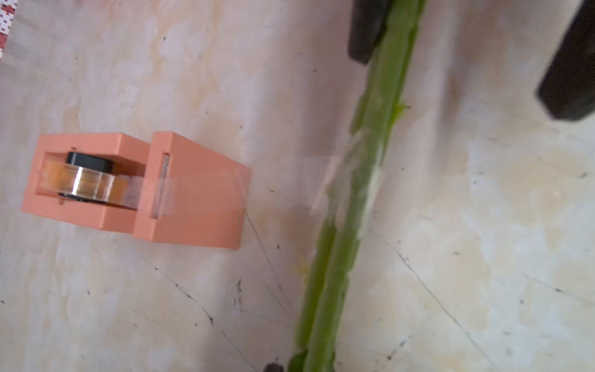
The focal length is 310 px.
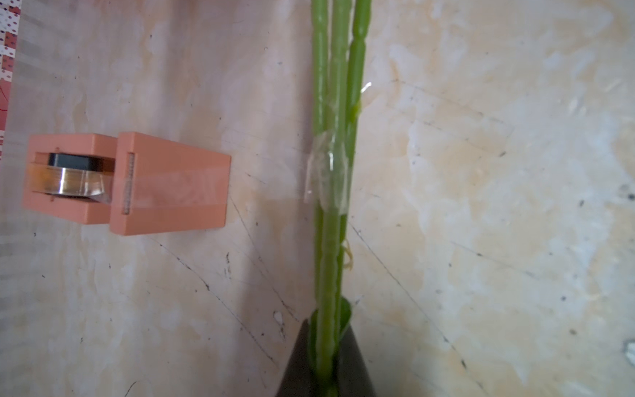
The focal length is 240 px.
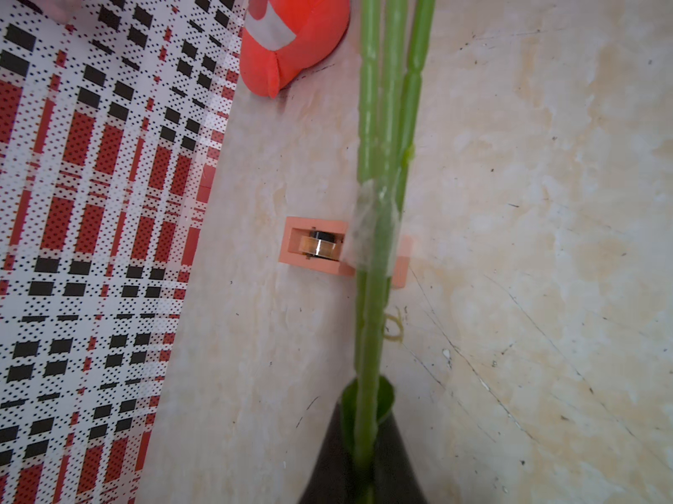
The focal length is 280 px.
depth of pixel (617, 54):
17 cm
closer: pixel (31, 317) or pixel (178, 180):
pixel (31, 317)
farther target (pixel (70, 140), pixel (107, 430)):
pixel (107, 430)
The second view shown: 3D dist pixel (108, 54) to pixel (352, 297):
29 cm
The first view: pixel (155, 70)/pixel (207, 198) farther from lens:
pixel (155, 70)
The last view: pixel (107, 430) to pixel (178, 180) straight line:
42 cm
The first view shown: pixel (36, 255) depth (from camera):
26 cm
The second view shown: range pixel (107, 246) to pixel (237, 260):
15 cm
